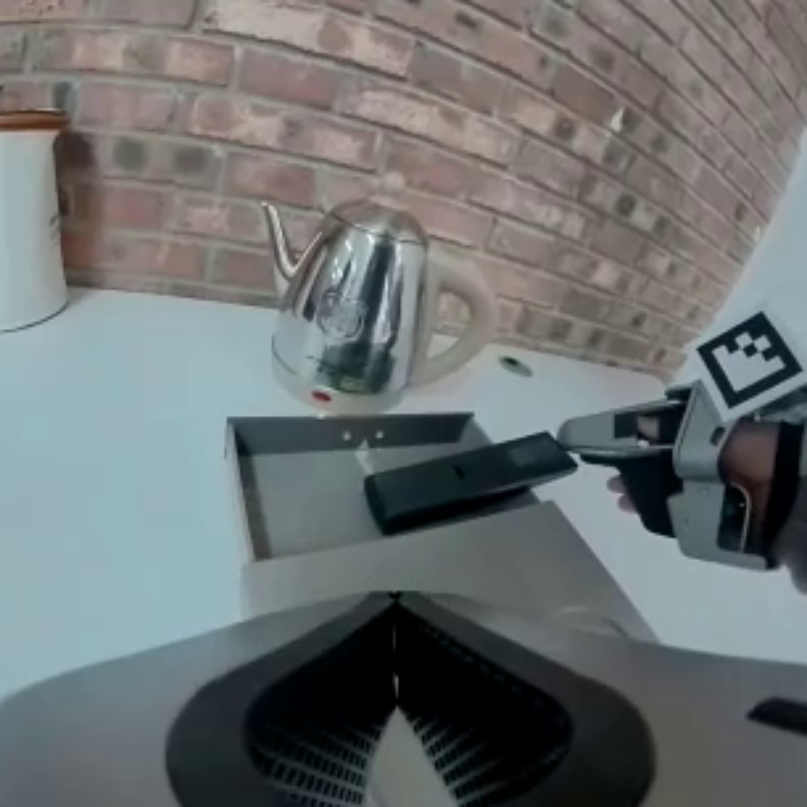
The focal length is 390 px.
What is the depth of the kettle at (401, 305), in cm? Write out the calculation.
Actual size ≈ 19.9 cm
Edges: (281, 309), (494, 303)
Size in the image = √((494 − 281)² + (309 − 303)²) = 213 px
Distance = focal length × actual size ÷ size in the image = 390 × 19.9 ÷ 213 = 36.4 cm
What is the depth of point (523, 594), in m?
0.222
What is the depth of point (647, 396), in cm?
70.8
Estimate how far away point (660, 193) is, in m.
0.534
